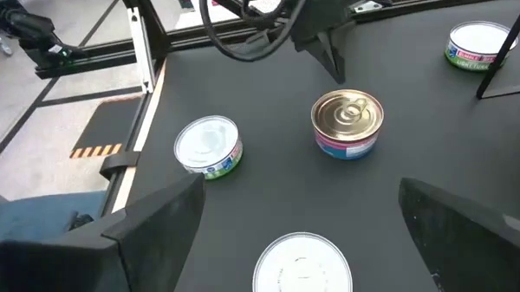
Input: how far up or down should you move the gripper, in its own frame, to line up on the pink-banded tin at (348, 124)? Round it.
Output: The up/down move of the end effector in its own frame that lines it up with the pink-banded tin at (348, 124) is 5 centimetres down.
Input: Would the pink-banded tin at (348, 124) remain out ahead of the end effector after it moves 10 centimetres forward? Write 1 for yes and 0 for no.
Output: 1
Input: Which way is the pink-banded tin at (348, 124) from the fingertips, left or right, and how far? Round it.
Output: For the pink-banded tin at (348, 124): 7 centimetres to the right.
